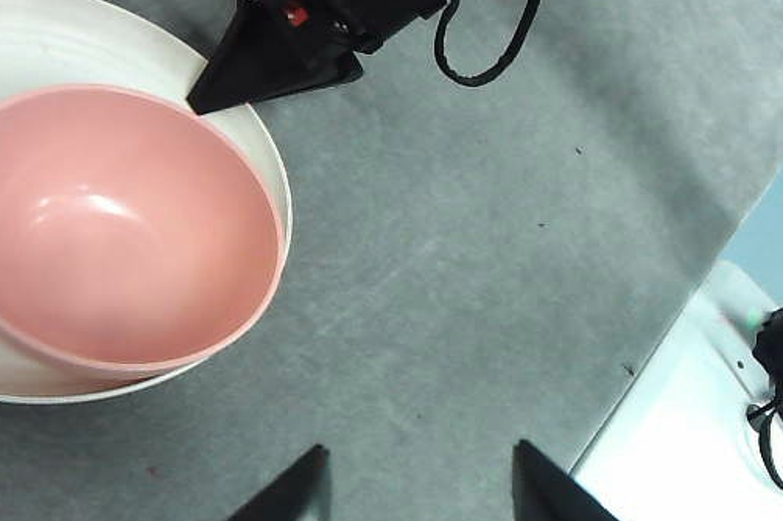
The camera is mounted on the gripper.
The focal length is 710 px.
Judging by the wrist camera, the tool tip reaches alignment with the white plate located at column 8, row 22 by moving up.
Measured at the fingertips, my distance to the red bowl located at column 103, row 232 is 9.7 inches.
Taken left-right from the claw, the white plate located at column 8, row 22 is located 7.0 inches left.
